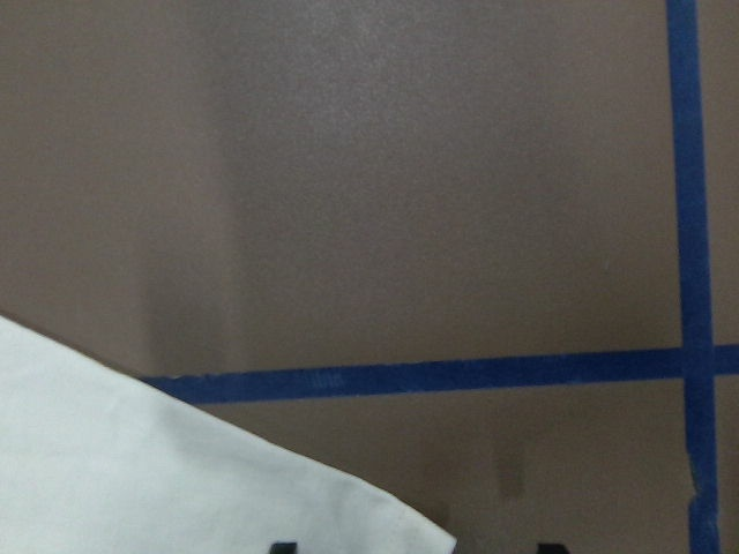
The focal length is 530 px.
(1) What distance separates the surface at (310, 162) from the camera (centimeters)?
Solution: 17.2 cm
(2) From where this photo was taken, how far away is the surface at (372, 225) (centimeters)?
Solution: 17.3 cm
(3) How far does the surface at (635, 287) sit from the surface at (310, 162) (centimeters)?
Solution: 11.3 cm
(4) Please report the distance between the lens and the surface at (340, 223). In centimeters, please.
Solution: 17.3 cm
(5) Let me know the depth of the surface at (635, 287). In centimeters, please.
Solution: 17.3 cm
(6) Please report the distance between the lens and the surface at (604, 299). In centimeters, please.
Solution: 17.3 cm
